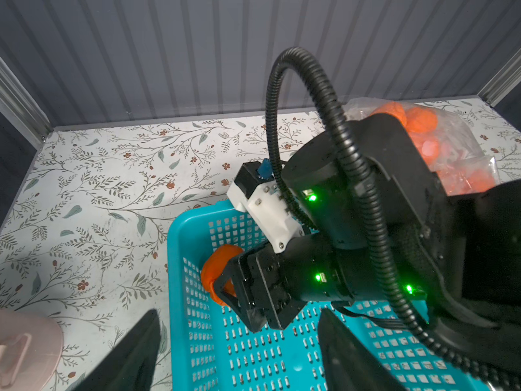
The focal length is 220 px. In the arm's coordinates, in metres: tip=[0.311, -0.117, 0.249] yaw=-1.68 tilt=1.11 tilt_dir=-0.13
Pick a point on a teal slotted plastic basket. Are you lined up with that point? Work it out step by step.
Teal slotted plastic basket: at (225, 357)
Where the gripper would land if lowered straight down: (232, 352)
Offset right in the image ≈ -0.009 m
Offset up in the image ≈ -0.005 m
Image right, in the arm's axes = (cos(yaw), sin(yaw)) = (cos(-1.68), sin(-1.68)) = (-0.109, -0.994)
Image up, in the arm's axes = (-sin(yaw), cos(yaw)) = (0.994, -0.109)
Move = offset right × image right + offset up × image up = -0.009 × (-0.109, -0.994) + (-0.005) × (0.994, -0.109) = (-0.004, 0.009) m
New position = tip + move = (0.311, -0.117) + (-0.004, 0.009) = (0.307, -0.108) m
Length of the move = √((-0.004)² + 0.009²) = 0.010 m
Lined up (within 0.02 m)? 0.010 < 0.02, so yes
